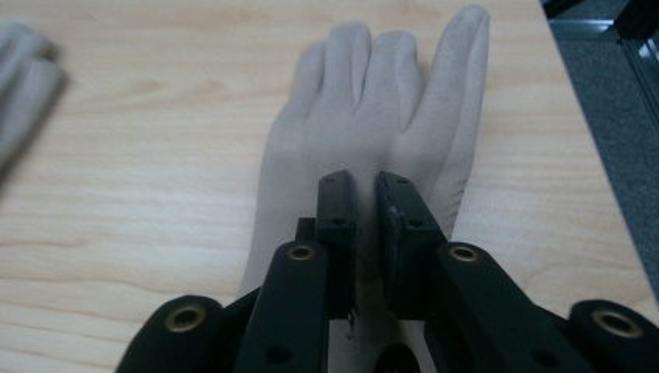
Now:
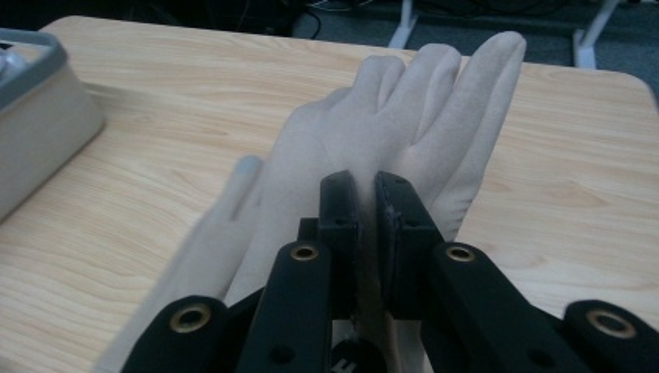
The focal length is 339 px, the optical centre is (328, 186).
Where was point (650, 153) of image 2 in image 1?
out of view
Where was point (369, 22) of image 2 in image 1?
out of view
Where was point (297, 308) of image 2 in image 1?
on the gripper
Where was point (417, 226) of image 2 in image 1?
on the gripper
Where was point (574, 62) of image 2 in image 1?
out of view
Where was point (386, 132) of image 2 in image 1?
moved
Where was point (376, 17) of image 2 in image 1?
out of view
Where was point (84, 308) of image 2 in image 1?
out of view
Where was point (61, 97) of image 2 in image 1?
out of view
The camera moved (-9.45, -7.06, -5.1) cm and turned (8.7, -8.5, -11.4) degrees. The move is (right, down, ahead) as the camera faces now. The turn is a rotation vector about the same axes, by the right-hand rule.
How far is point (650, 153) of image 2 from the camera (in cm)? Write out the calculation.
Match in image 1: out of view, so can't triangulate
Estimated depth ≈ 28.6 cm
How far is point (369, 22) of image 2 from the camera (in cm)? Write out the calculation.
Match in image 1: out of view, so can't triangulate
Estimated depth ≈ 165.2 cm
